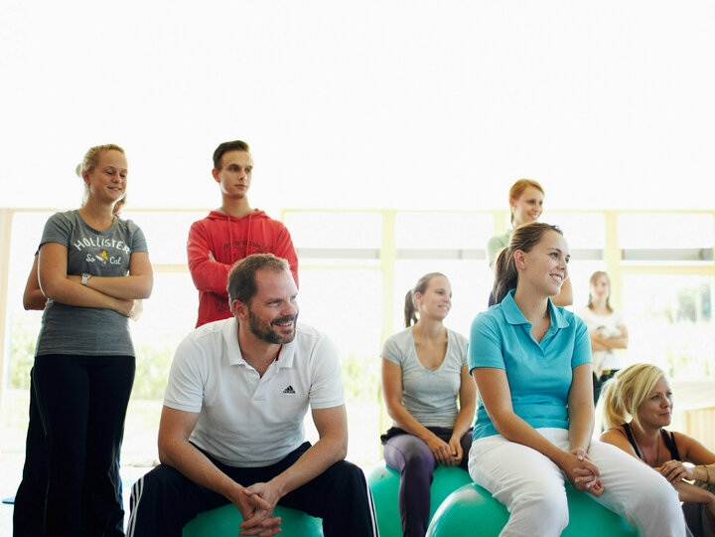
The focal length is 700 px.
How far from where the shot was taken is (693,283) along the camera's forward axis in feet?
24.3

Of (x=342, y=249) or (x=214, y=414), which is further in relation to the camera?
(x=342, y=249)

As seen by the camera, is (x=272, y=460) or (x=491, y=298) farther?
(x=491, y=298)

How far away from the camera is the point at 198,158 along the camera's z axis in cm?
656

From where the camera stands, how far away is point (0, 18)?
4.07 meters

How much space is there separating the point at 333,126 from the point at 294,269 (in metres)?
3.04

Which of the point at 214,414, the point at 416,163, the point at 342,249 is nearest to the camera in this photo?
the point at 214,414

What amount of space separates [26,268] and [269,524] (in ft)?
23.6

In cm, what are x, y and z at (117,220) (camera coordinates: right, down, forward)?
(-95, -19, 282)

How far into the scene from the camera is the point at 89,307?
2.56m

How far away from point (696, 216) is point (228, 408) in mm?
6913

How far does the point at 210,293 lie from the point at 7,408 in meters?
6.15

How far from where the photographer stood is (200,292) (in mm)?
2894

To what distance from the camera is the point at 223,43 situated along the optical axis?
4.33 m

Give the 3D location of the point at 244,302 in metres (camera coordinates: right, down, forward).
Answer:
(-0.33, 0.10, 2.09)

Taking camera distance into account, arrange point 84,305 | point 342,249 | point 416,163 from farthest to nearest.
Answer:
point 342,249 → point 416,163 → point 84,305

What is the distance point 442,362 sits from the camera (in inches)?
128

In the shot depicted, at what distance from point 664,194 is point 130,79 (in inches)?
205

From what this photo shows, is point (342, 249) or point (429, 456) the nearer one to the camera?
point (429, 456)

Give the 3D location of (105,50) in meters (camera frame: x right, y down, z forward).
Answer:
(-1.59, -1.38, 4.50)

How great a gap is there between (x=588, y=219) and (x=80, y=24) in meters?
5.51

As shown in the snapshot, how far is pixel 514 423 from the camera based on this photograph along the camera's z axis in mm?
2148

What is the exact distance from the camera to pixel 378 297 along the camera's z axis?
7.73 metres
